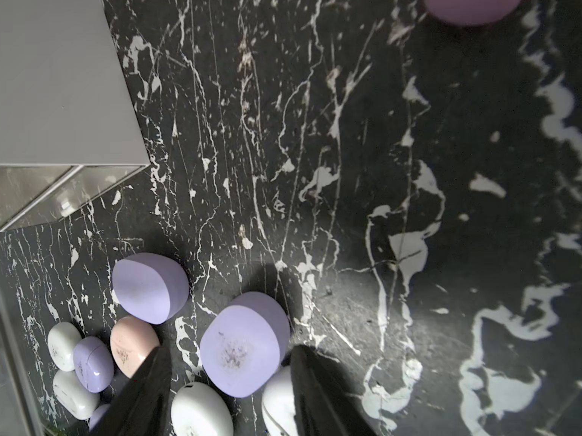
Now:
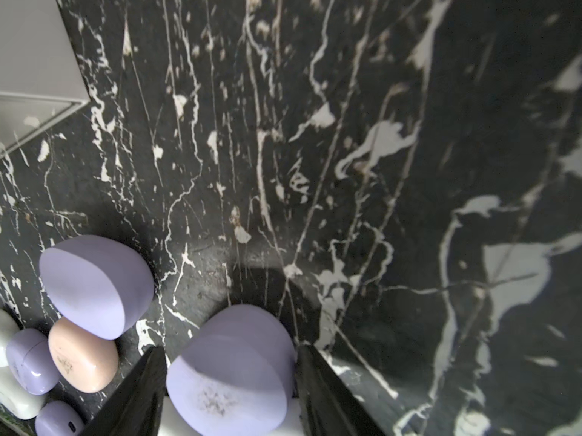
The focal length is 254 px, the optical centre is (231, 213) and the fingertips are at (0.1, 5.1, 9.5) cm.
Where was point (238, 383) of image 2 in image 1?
[248, 338]
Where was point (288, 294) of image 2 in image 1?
[280, 283]
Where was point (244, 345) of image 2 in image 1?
[252, 311]
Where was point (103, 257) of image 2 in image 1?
[156, 264]
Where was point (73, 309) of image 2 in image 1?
[134, 303]
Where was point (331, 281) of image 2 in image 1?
[305, 270]
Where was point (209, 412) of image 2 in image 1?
[229, 366]
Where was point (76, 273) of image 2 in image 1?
[138, 274]
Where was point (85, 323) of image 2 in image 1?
[142, 314]
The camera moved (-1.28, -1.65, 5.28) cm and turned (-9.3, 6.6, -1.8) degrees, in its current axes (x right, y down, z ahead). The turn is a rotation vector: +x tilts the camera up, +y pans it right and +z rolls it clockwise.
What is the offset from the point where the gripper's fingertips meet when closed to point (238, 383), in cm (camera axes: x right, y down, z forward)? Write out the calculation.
Match in image 1: (248, 338)
Lens distortion: small
With the camera's turn undone = (248, 338) rotated by (9.3, -6.6, 1.8) degrees = (215, 290)
Parallax in y = 290 − 383 = -93 px
Pixels from centre = 290 − 213 = 77 px
Depth = (focal length × move down − pixels from centre × move ahead) / parallax = (254 × (-1.65) − 77 × 5.28) / (-93) = (-419.1 − 406.56) / (-93) = -825.66 / (-93) = 8.9 cm
Right of the camera ≈ 0.2 cm
Down from the camera ≈ 5.5 cm
From the fingertips = (right, down, depth) − fingertips = (0.2, 5.5, 8.9) − (0.1, 5.1, 9.5) = (0.1, 0.4, -0.6) cm
If I closed now, would that point be between the fingertips? yes
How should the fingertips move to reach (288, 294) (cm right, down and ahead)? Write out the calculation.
Match in image 1: (280, 283)
Lens distortion: small
With the camera's turn undone = (280, 283) rotated by (9.3, -6.6, 1.8) degrees = (248, 240)
Parallax in y = 240 − 294 = -54 px
Pixels from centre = 240 − 213 = 27 px
Depth = (focal length × move down − pixels from centre × move ahead) / parallax = (254 × (-1.65) − 27 × 5.28) / (-54) = (-419.1 − 142.56) / (-54) = -561.66 / (-54) = 10.4 cm
Right of the camera ≈ 2.3 cm
Down from the camera ≈ 3.1 cm
From the fingertips = (right, down, depth) − fingertips = (2.3, 3.1, 10.4) − (0.1, 5.1, 9.5) = (2.2, -2.0, 0.9) cm
If I closed now, would that point be between the fingertips? no
